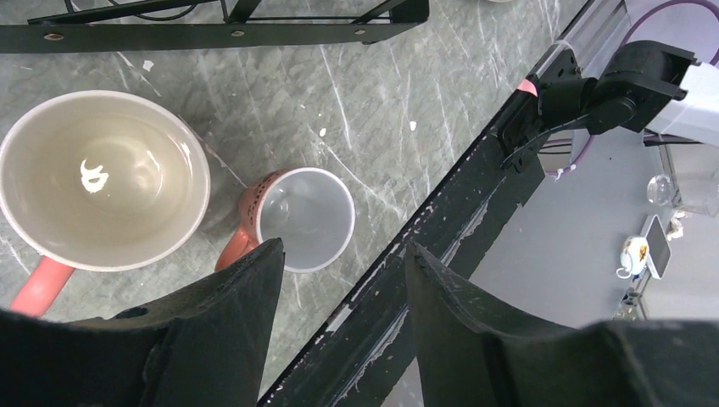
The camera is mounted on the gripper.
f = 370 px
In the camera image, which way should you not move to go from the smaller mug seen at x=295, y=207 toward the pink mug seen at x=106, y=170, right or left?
right
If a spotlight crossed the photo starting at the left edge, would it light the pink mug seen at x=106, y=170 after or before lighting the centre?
before
